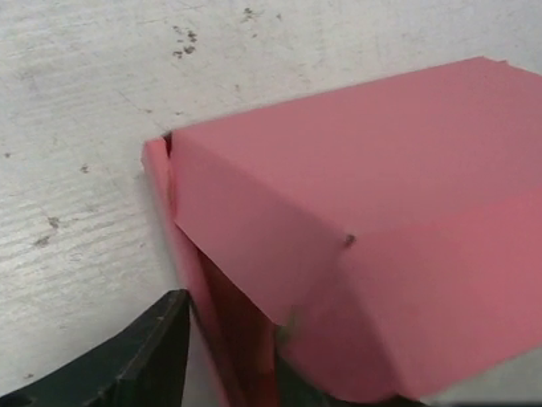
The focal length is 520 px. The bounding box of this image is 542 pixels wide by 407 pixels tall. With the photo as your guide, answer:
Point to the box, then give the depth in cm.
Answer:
(436,216), 9.3 cm

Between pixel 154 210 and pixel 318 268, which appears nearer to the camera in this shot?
pixel 318 268

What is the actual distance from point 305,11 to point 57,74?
0.301ft

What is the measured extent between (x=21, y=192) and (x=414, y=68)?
0.491 feet

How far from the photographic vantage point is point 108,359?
9.1cm

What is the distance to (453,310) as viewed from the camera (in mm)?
89

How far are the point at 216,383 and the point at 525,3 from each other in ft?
0.67

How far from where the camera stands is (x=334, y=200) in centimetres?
10.2

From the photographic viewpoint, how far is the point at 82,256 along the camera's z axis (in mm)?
158

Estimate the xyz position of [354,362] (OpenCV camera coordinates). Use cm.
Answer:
(1.4, 2.7, 8.8)

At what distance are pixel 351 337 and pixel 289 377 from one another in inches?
0.50

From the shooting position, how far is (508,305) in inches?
3.62

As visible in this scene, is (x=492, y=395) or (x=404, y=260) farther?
(x=492, y=395)

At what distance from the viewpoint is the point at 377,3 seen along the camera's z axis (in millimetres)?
210

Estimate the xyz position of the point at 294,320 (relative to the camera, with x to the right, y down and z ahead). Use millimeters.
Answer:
(5, 23, 103)

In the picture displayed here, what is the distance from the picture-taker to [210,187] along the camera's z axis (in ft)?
0.44

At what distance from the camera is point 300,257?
101 millimetres

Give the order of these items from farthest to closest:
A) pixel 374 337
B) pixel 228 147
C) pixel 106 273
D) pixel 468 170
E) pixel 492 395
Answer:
pixel 492 395 > pixel 106 273 > pixel 228 147 > pixel 468 170 > pixel 374 337
